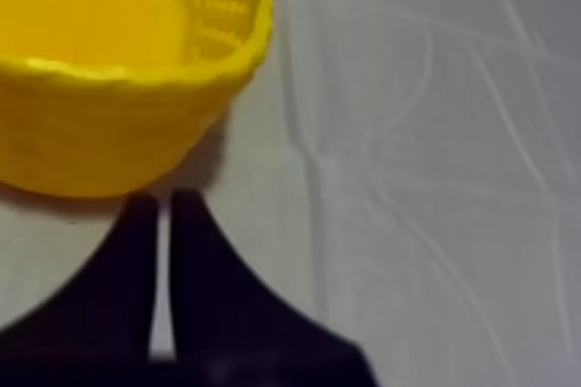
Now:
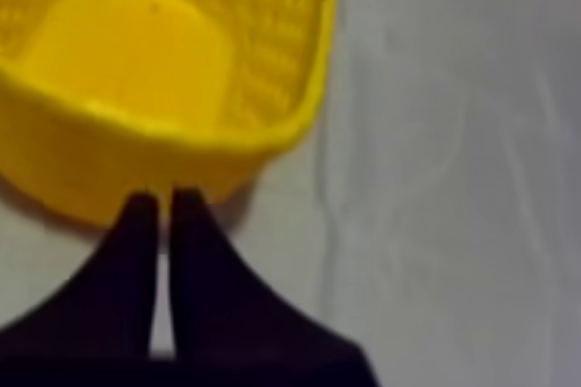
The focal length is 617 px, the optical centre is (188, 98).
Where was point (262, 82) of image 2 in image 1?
[217, 34]
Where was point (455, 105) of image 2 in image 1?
[421, 36]
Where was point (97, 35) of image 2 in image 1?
[45, 15]
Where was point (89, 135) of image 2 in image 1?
[36, 96]
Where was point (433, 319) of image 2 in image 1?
[432, 251]
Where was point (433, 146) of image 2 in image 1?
[404, 78]
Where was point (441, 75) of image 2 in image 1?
[402, 9]
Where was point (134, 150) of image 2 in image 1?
[85, 105]
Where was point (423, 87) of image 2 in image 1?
[386, 23]
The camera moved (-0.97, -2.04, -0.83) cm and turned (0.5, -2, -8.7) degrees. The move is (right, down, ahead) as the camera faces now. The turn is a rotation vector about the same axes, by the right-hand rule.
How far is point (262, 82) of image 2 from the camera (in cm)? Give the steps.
Match in image 1: (217, 34)
Lens distortion: small
Corrected for the turn = (217, 34) rotated by (-0.5, 2, 8.7) degrees = (247, 46)
Disparity in y = 46 − 82 = -36 px
Pixels from centre = 46 − 98 = -52 px
Depth = (focal length × move down − pixels from centre × move ahead) / disparity = (617 × (-2.04) − (-52) × (-0.83)) / (-36) = (-1258.68 − 43.16) / (-36) = -1301.84 / (-36) = 36.2 cm
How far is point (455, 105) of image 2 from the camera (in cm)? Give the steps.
Match in image 1: (421, 36)
Lens distortion: too large to triangulate
Estimated depth ≈ 46.9 cm
